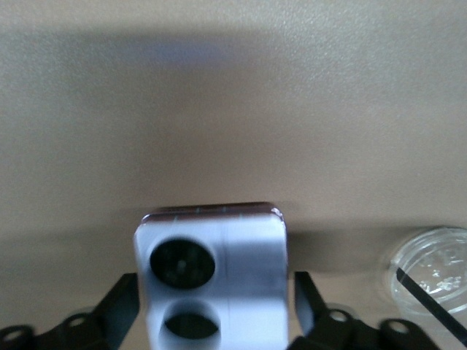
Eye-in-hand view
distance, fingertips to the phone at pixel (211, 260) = 3 cm
